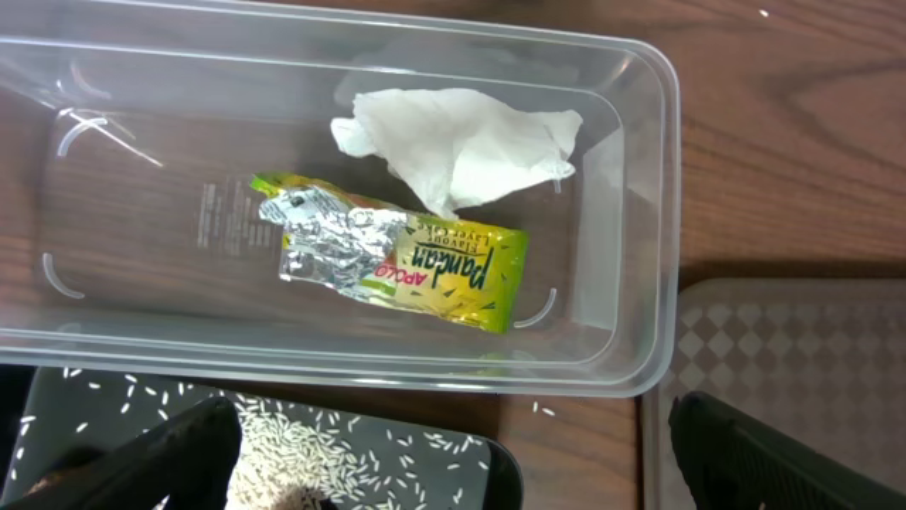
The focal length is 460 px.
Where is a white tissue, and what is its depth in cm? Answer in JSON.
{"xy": [470, 149], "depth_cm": 20.8}
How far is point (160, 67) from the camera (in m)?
0.211
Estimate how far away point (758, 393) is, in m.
0.260
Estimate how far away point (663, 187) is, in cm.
16.7
